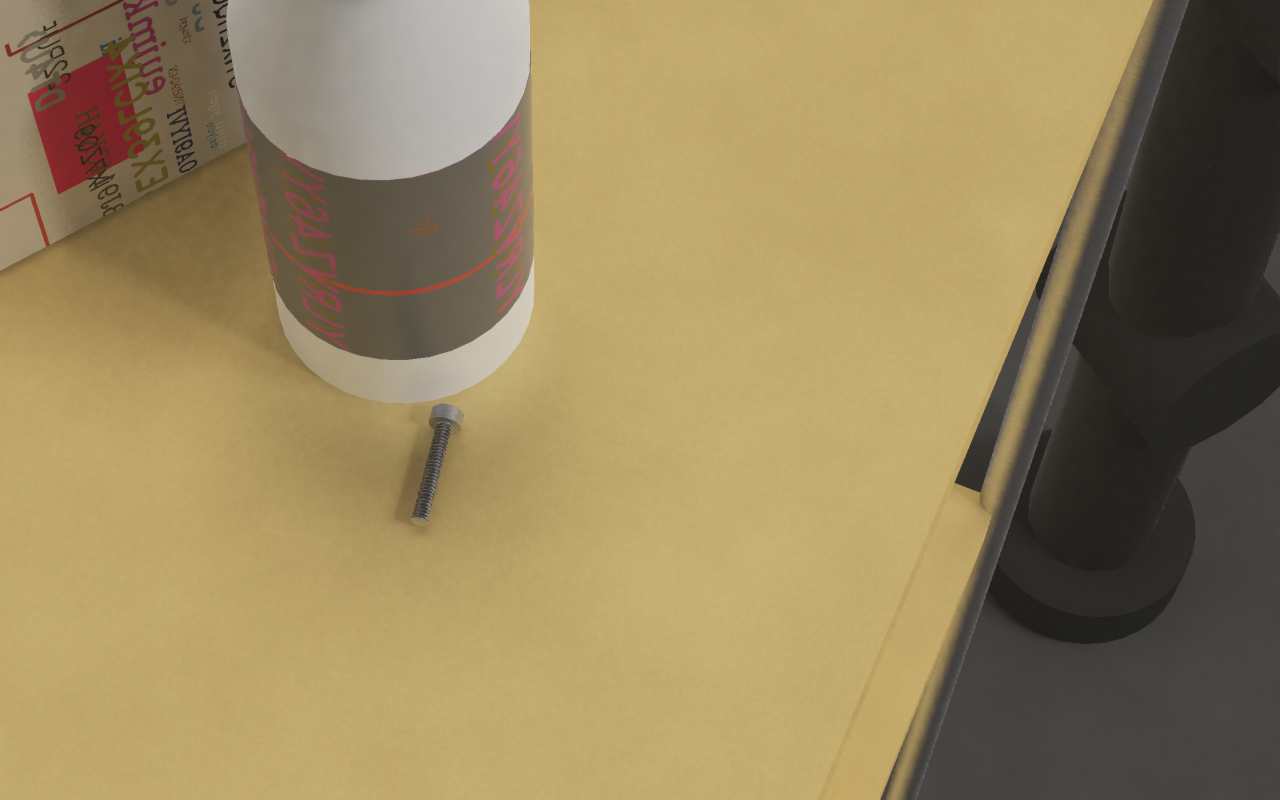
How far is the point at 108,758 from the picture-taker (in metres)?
0.41

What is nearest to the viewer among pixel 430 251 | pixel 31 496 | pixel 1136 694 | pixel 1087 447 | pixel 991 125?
pixel 430 251

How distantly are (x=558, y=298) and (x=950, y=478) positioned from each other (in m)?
0.08

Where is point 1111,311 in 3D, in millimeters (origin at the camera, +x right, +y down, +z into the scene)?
(167, -31, 898)

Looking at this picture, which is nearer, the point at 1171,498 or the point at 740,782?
the point at 740,782

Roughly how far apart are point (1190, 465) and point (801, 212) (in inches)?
26.94

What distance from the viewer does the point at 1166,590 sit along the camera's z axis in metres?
1.05

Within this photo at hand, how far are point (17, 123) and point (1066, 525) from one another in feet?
2.19

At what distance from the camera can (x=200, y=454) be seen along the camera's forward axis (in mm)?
436

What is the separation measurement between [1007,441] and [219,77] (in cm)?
33.2

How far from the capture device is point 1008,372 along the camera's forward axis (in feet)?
3.71

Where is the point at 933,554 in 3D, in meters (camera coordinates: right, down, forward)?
(0.087, 0.046, 0.748)

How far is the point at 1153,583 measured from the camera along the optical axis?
104.4cm

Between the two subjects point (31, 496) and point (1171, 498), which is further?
point (1171, 498)

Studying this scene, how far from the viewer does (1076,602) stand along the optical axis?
1.04 m

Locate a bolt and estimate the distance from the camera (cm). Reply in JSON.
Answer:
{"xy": [444, 428], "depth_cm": 43.5}

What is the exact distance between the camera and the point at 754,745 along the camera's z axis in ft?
1.35

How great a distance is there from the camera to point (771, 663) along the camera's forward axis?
0.42 m
